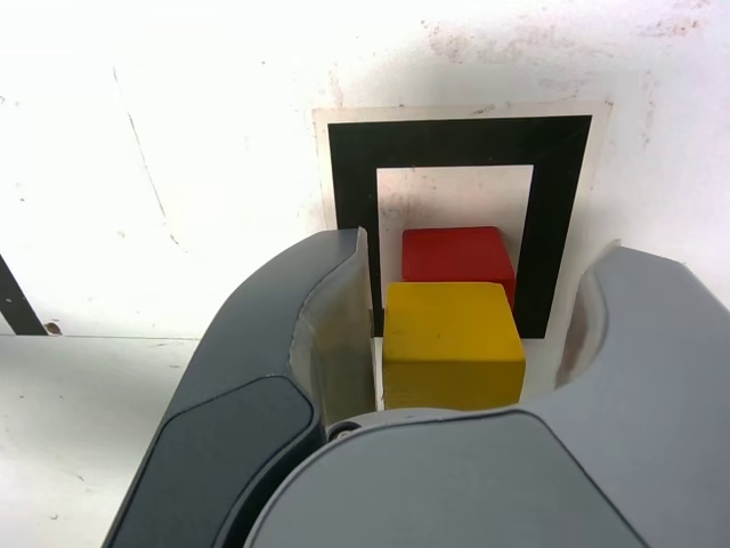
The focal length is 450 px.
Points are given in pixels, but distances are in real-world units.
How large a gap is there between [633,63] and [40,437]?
1.293 ft

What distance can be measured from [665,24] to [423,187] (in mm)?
95

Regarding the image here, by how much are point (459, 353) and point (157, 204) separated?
147mm

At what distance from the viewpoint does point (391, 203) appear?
0.614 feet

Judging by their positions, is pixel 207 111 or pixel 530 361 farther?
pixel 530 361

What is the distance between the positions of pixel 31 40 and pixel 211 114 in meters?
0.069

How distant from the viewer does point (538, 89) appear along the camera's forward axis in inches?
6.24

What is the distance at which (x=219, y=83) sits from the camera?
0.167 m

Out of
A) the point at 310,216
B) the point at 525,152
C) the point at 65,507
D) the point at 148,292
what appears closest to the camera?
the point at 525,152

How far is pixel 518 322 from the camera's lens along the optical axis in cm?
21.5

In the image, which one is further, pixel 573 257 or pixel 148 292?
pixel 148 292

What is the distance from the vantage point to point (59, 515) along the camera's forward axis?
0.360 meters

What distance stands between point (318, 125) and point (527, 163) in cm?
8.3

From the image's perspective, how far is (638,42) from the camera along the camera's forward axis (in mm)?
148

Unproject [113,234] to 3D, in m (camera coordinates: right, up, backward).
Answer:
(-0.116, 0.019, -0.207)

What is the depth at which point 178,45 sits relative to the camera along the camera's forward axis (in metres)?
0.160

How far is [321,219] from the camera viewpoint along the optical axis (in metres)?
0.194

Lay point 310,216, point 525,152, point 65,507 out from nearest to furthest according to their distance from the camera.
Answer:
point 525,152
point 310,216
point 65,507

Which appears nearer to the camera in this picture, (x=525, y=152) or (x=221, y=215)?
(x=525, y=152)

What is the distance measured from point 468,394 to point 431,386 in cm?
1.1

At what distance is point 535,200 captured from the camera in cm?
18.1

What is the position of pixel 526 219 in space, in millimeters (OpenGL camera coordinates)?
(69, 23, -186)

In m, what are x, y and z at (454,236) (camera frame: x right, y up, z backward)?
(0.039, 0.016, -0.185)
